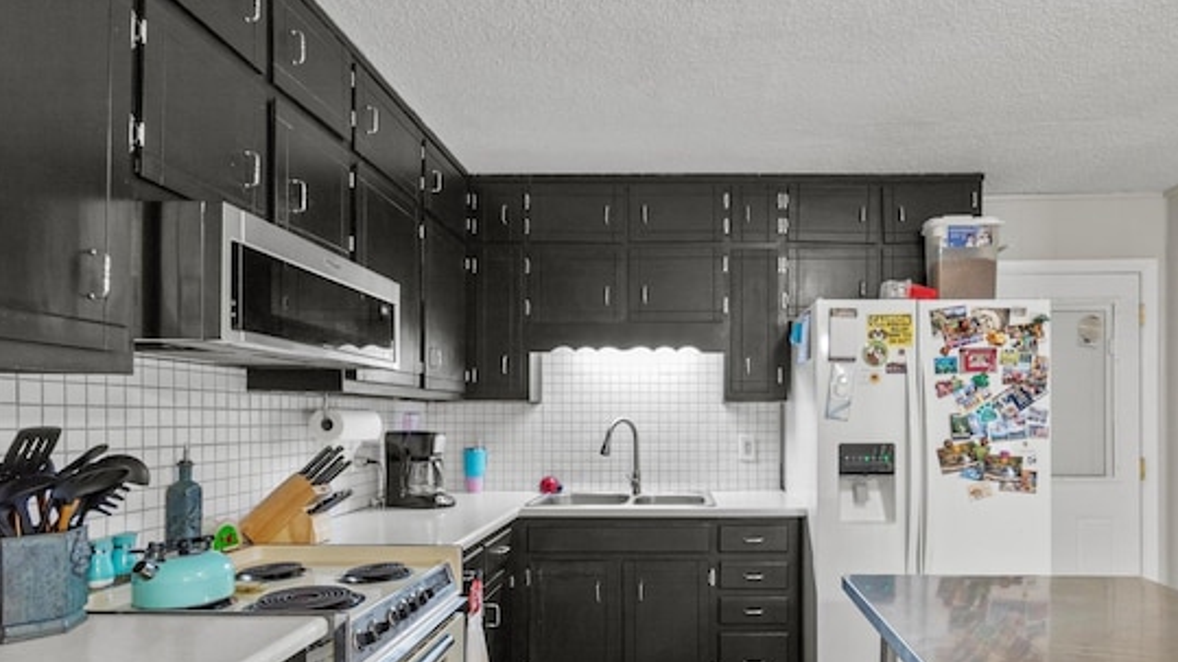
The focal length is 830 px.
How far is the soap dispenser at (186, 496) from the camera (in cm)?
223.6
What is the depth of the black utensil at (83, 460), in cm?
160.1
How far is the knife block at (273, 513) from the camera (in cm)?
255.1
